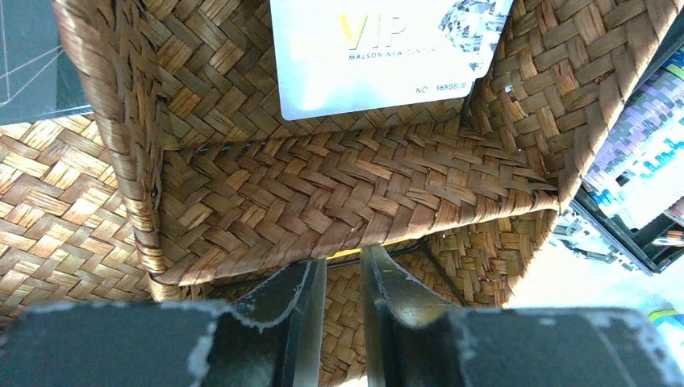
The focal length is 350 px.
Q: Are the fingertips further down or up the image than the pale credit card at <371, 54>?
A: down
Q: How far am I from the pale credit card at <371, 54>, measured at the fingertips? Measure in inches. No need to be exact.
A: 3 inches
